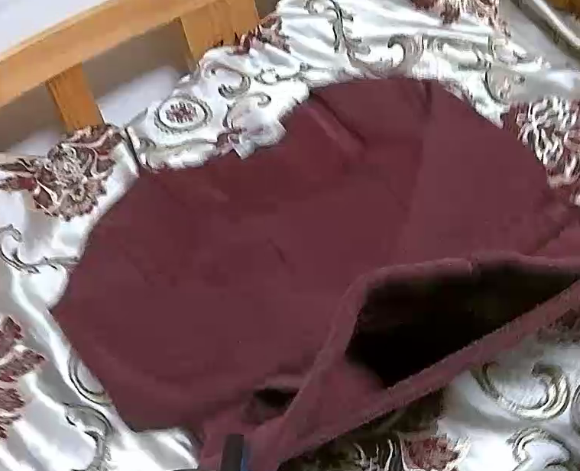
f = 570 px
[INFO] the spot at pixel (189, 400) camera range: 0.370 m.
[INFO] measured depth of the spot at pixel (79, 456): 0.351 m.
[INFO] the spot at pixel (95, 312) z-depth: 0.450 m.
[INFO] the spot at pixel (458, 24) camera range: 0.619 m.
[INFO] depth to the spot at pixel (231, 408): 0.364 m.
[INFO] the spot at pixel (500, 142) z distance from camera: 0.529 m.
